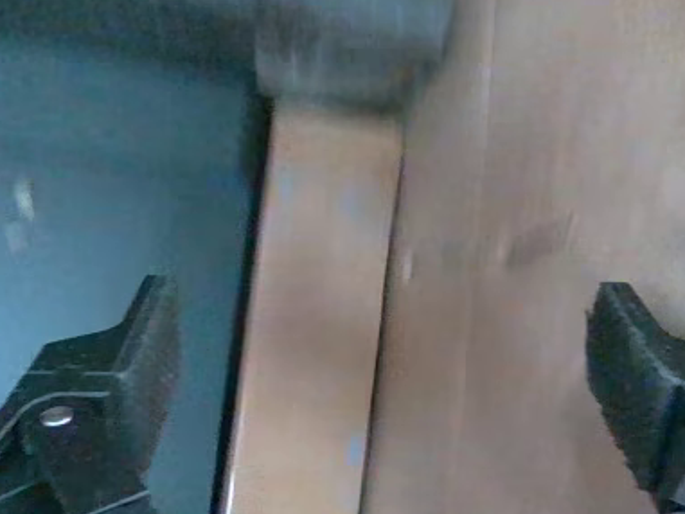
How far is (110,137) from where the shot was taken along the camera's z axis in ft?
1.054

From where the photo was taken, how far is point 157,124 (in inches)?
12.71

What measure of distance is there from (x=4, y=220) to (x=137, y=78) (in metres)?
0.082

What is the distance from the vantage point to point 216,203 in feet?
1.129

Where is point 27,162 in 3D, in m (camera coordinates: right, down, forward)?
(-0.132, -0.040, 0.329)

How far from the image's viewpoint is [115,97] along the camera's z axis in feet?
1.045

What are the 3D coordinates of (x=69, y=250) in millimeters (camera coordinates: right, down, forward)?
(-116, -3, 332)

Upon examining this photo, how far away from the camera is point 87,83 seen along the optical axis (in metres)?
0.316

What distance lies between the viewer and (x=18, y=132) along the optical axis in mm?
314

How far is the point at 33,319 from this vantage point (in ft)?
1.079

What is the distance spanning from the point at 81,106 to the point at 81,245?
5.8 cm

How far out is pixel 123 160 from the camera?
334 mm

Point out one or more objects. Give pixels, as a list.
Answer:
- box [311,372]
